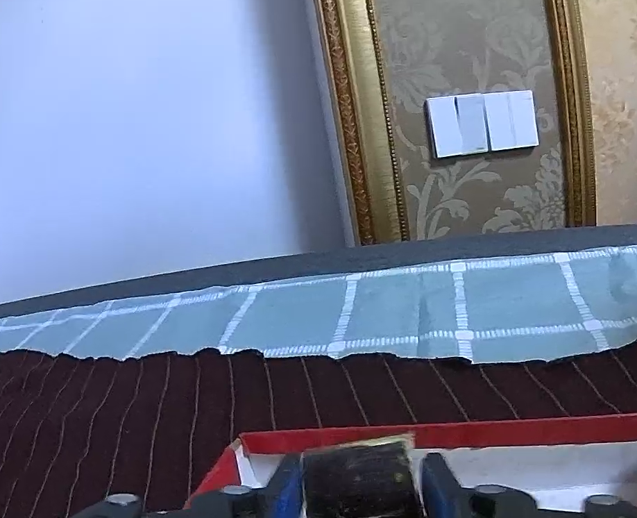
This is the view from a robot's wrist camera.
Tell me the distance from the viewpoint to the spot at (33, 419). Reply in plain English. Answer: Looks like 32.7 cm.
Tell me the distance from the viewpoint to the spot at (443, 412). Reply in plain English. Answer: Looks like 25.7 cm.
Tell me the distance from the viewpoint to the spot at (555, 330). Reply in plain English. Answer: Looks like 32.3 cm.
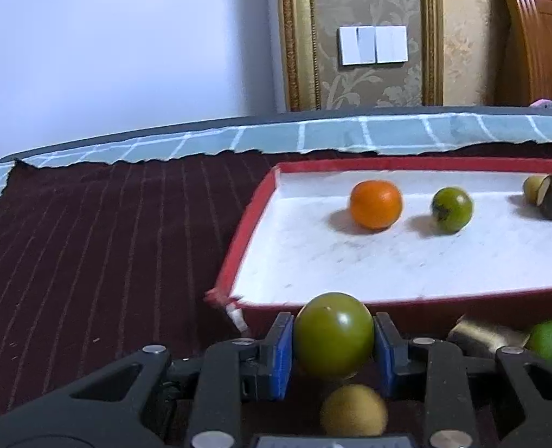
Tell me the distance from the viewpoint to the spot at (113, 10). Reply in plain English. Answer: Looks like 78.3 cm.
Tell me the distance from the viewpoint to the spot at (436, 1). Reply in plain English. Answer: Looks like 82.5 cm.
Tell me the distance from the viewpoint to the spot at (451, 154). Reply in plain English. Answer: Looks like 42.8 cm.
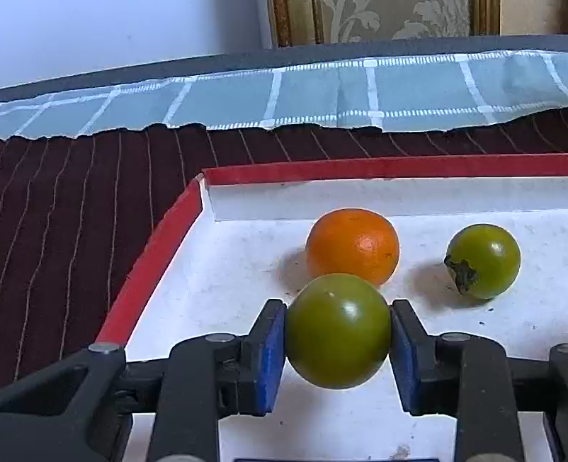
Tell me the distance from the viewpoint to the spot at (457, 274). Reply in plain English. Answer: Looks like 22.1 cm.
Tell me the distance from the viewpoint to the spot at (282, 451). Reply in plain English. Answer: Looks like 18.4 cm.
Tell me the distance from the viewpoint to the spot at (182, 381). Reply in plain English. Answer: Looks like 9.0 cm.
